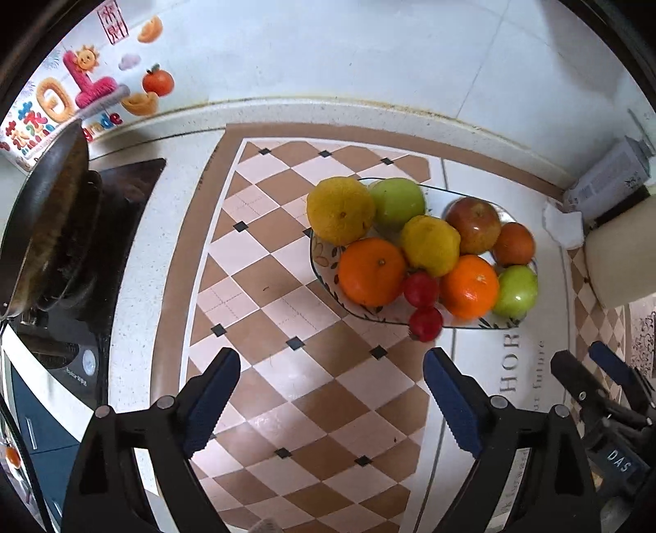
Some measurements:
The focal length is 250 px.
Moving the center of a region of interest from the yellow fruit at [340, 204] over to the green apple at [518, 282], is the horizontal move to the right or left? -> right
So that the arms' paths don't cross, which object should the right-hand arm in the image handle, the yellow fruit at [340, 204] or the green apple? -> the green apple
